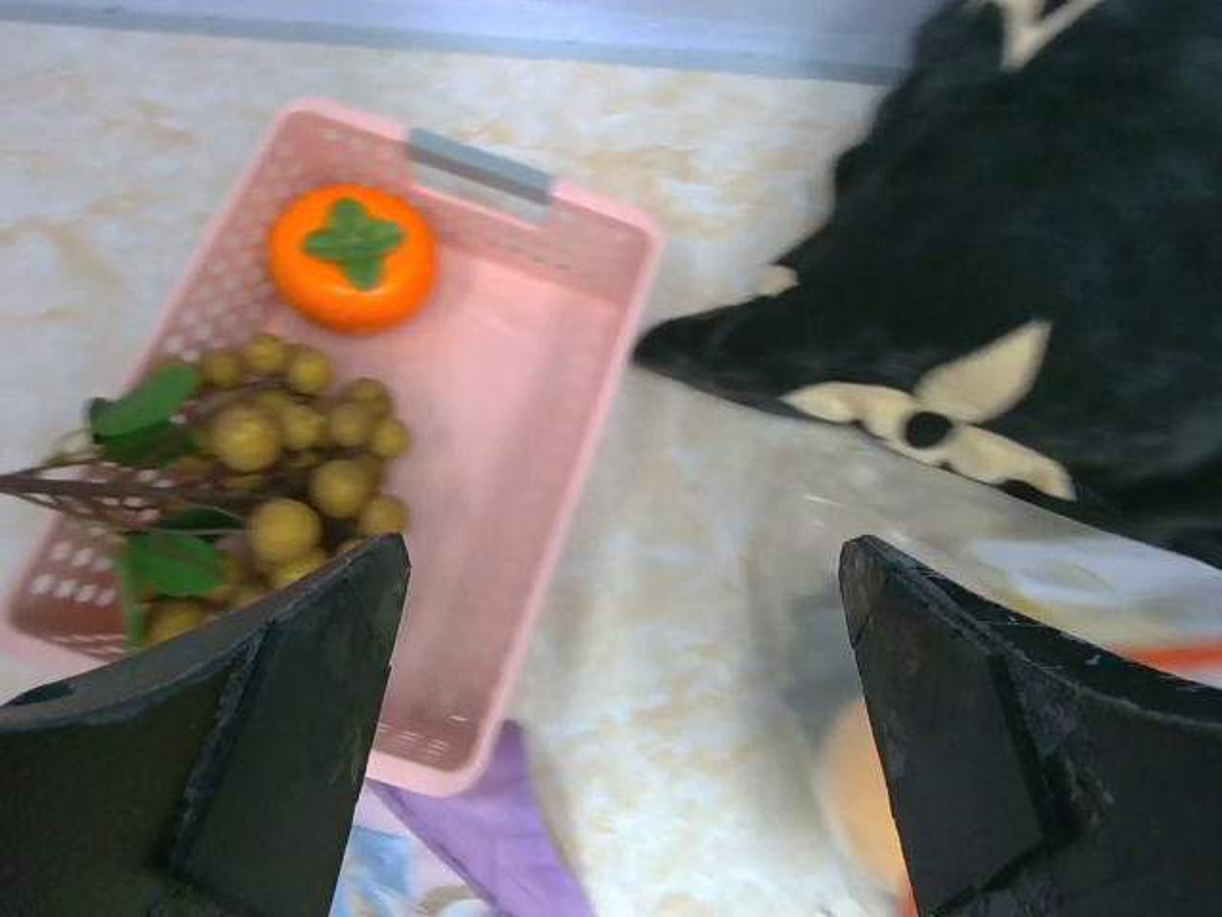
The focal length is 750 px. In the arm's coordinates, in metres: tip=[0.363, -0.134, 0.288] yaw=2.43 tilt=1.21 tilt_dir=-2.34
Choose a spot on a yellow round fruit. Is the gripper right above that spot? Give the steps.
Yellow round fruit: pixel (281, 526)
Spot straight below the gripper: (565, 660)
Offset right in the image ≈ -0.127 m
Offset up in the image ≈ 0.048 m
Image right, in the arm's axes = (cos(yaw), sin(yaw)) = (cos(2.43), sin(2.43)) = (-0.757, 0.653)
Image up, in the arm's axes = (-sin(yaw), cos(yaw)) = (-0.653, -0.757)
Move = offset right × image right + offset up × image up = -0.127 × (-0.757, 0.653) + 0.048 × (-0.653, -0.757) = (0.065, -0.119) m
Goal = tip + move = (0.363, -0.134) + (0.065, -0.119) = (0.428, -0.253) m
Length of the move = √(0.065² + (-0.119)²) = 0.136 m
Lined up (within 0.02 m)? 0.136 ≥ 0.02, so no
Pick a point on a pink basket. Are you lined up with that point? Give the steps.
Pink basket: pixel (503, 373)
Spot straight below the gripper: (565, 660)
Offset right in the image ≈ -0.041 m
Offset up in the image ≈ 0.164 m
Image right, in the arm's axes = (cos(yaw), sin(yaw)) = (cos(2.43), sin(2.43)) = (-0.757, 0.653)
Image up, in the arm's axes = (-sin(yaw), cos(yaw)) = (-0.653, -0.757)
Move = offset right × image right + offset up × image up = -0.041 × (-0.757, 0.653) + 0.164 × (-0.653, -0.757) = (-0.076, -0.151) m
Goal = tip + move = (0.363, -0.134) + (-0.076, -0.151) = (0.287, -0.285) m
Length of the move = √((-0.076)² + (-0.151)²) = 0.169 m
Lined up (within 0.02 m)? 0.169 ≥ 0.02, so no
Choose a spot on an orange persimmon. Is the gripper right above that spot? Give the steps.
Orange persimmon: pixel (350, 247)
Spot straight below the gripper: (565, 660)
Offset right in the image ≈ -0.120 m
Offset up in the image ≈ 0.200 m
Image right, in the arm's axes = (cos(yaw), sin(yaw)) = (cos(2.43), sin(2.43)) = (-0.757, 0.653)
Image up, in the arm's axes = (-sin(yaw), cos(yaw)) = (-0.653, -0.757)
Move = offset right × image right + offset up × image up = -0.120 × (-0.757, 0.653) + 0.200 × (-0.653, -0.757) = (-0.040, -0.230) m
Goal = tip + move = (0.363, -0.134) + (-0.040, -0.230) = (0.323, -0.364) m
Length of the move = √((-0.040)² + (-0.230)²) = 0.233 m
Lined up (within 0.02 m)? 0.233 ≥ 0.02, so no
